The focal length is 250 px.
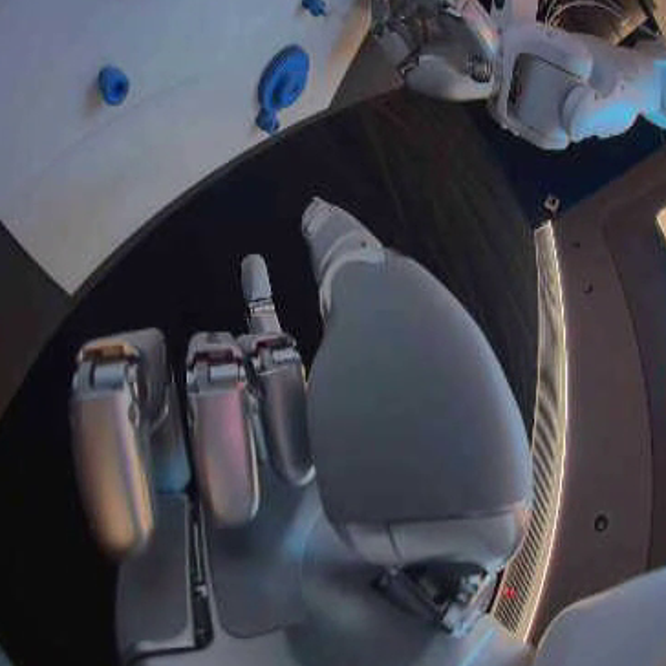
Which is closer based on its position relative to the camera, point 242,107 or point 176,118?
point 176,118

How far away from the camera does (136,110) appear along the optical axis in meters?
0.094

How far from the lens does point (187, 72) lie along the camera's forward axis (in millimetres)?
105

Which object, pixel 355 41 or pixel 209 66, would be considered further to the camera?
pixel 355 41

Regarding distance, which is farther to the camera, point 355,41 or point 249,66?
point 355,41

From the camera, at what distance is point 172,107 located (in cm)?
11.8

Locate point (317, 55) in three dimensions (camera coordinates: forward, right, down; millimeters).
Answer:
(196, -15, -236)

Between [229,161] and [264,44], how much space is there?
122 millimetres

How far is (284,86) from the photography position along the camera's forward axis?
17.8 centimetres

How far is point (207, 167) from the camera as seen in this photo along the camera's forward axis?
0.686 ft

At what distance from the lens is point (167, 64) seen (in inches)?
3.51

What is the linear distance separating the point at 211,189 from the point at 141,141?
12.6 cm

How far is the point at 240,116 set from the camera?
0.189 meters

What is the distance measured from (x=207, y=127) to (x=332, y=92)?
21.4 centimetres

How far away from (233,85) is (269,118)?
0.062 meters

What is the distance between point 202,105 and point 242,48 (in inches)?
1.83

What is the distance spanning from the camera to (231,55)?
12.3cm

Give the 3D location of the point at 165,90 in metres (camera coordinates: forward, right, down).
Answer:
(0.102, -0.106, -0.120)

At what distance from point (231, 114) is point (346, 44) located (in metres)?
0.164

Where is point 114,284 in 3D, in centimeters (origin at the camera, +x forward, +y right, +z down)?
(18.0, -21.1, -3.3)

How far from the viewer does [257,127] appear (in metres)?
0.225
